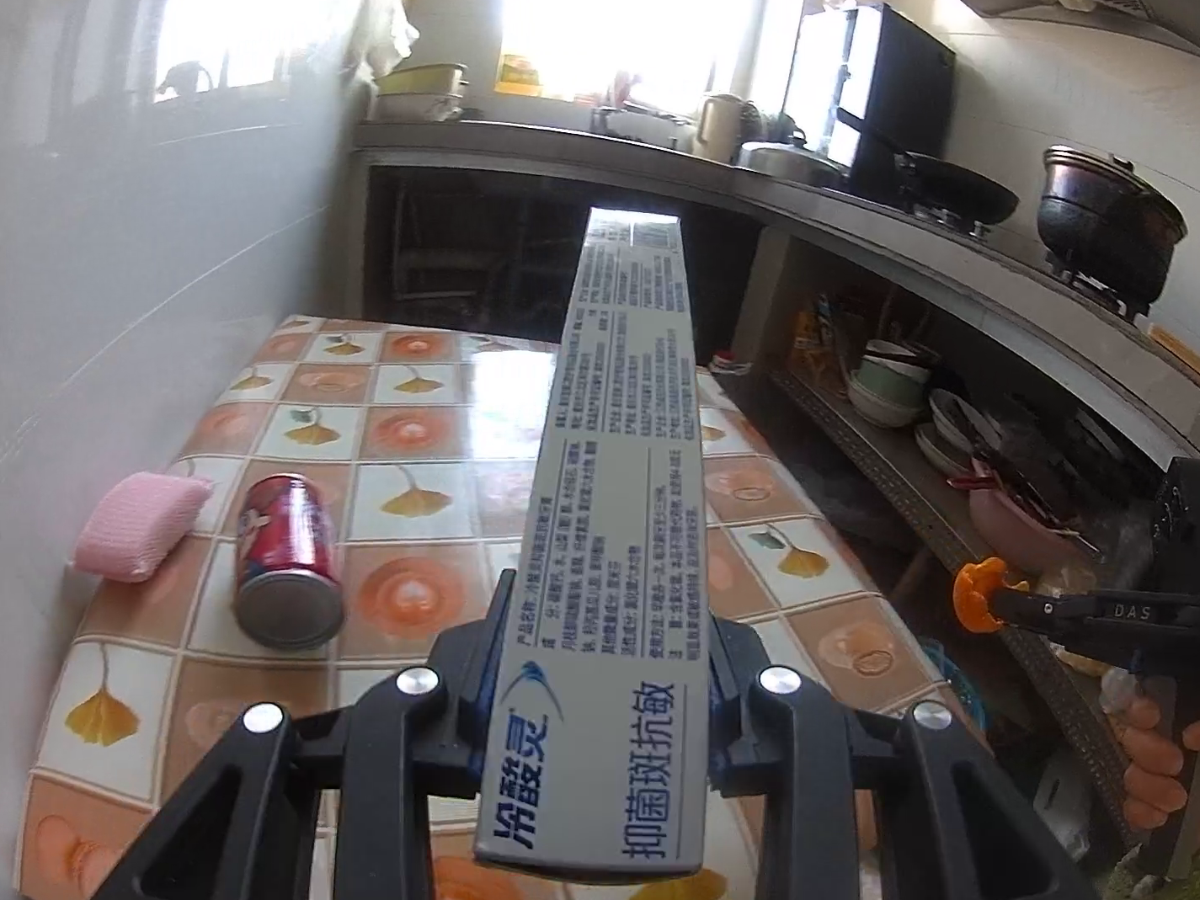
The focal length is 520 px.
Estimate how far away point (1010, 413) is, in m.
0.778
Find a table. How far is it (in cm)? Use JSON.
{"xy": [387, 433], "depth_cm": 45.7}
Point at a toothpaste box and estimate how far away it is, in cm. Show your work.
Location: (617, 535)
Endpoints: (523, 538), (706, 557)
Apparent size = sqrt((706 - 523)**2 + (557 - 538)**2) = 184 px
True size ~ 3.4 cm
Depth = focal length * true size / apparent size = 520 * 3.4 / 184 = 9.6 cm
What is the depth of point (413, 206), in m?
1.383
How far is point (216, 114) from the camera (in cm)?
33.2
